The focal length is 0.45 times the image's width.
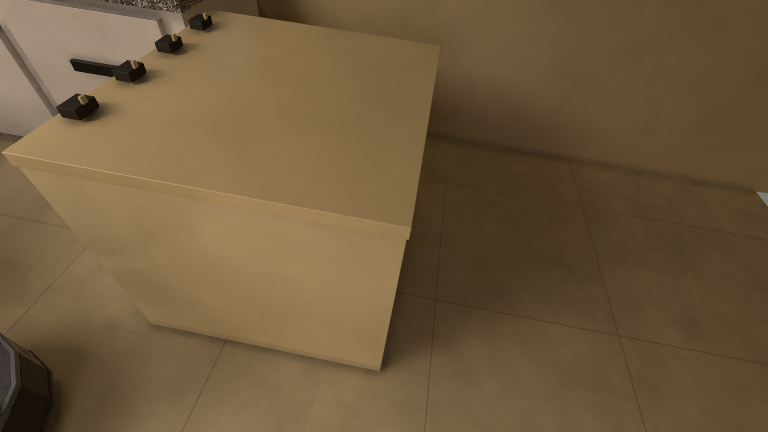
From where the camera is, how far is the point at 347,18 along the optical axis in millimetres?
2014

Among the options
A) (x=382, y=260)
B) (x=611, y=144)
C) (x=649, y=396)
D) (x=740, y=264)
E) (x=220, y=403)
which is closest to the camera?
(x=382, y=260)

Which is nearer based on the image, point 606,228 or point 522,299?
point 522,299

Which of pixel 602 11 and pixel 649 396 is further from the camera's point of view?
pixel 602 11

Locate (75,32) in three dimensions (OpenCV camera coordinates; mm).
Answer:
(-1284, -763, 1509)

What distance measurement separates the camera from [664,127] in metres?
2.15

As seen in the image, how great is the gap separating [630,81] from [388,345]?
1918 mm

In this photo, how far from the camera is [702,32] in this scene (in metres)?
1.78

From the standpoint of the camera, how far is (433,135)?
2.46m

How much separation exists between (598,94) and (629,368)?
1.47m

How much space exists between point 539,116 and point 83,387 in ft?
8.32

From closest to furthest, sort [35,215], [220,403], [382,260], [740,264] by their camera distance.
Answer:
1. [382,260]
2. [220,403]
3. [35,215]
4. [740,264]

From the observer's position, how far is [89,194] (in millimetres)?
876

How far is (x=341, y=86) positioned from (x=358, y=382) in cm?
104.9

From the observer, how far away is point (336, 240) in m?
0.84

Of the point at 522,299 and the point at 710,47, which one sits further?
the point at 710,47

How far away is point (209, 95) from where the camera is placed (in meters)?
1.03

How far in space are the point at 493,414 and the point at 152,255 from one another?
1.25 m

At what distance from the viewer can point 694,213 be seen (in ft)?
7.06

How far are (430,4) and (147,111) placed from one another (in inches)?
59.90

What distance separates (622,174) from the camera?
2.35 m

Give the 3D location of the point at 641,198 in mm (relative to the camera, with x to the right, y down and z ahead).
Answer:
(1566, -106, 2205)

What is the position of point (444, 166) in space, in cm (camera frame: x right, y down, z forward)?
(37.7, -30.8, 225.6)
